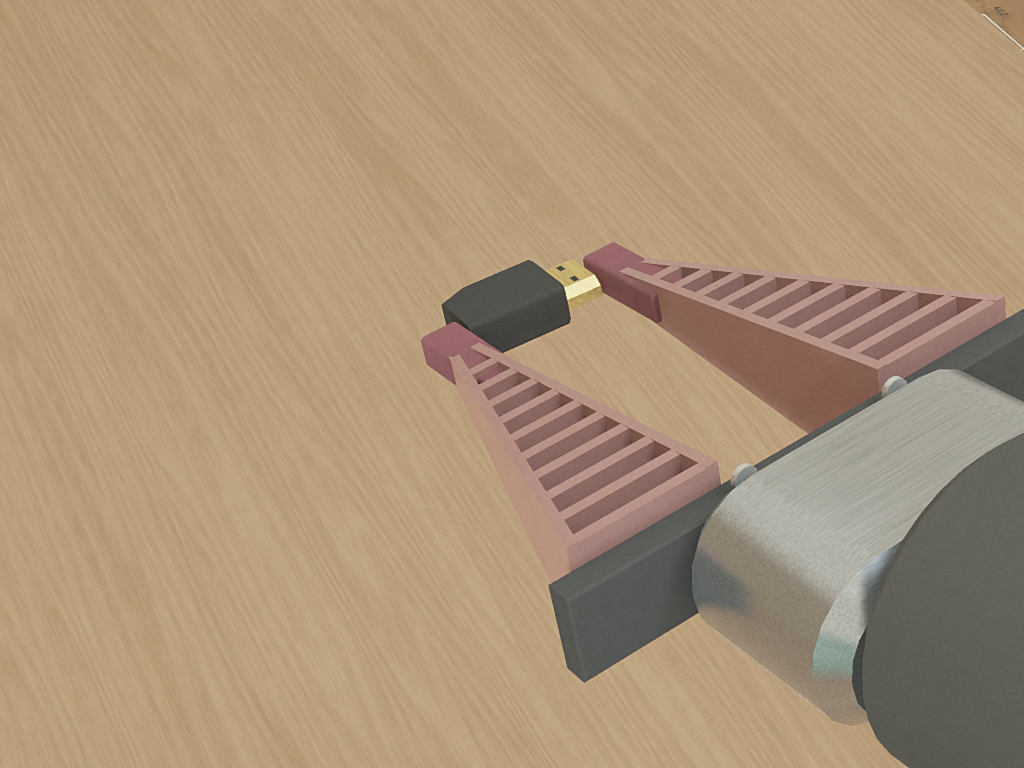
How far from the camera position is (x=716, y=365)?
0.35 meters

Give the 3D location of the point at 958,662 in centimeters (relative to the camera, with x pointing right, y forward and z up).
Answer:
(6.2, 24.1, -3.9)

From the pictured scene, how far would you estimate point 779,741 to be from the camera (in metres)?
0.68

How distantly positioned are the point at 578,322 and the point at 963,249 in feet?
0.62

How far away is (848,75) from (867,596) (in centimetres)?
69.1

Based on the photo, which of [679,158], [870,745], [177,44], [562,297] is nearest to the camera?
[562,297]

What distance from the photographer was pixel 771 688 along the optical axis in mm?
691

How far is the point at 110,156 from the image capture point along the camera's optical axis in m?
0.92

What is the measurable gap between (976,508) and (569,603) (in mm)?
67

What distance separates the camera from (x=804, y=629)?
26.3 cm

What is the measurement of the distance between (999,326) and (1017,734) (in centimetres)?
10.5

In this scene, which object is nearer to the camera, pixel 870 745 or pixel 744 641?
pixel 744 641

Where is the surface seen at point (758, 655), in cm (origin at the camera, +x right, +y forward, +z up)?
(3.9, 27.6, -4.3)

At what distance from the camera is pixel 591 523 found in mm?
293

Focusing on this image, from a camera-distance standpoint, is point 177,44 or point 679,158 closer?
point 679,158

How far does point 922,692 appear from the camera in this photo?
0.810 ft

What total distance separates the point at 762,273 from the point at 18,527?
50.7 cm

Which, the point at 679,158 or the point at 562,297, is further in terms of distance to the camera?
the point at 679,158

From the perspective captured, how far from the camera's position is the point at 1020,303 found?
2.637 feet

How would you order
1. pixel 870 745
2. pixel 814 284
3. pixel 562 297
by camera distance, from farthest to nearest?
pixel 870 745 → pixel 562 297 → pixel 814 284

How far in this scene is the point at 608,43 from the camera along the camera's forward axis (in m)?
0.94

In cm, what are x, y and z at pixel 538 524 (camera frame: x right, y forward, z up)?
(0.5, 30.4, -2.5)

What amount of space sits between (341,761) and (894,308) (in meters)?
0.42
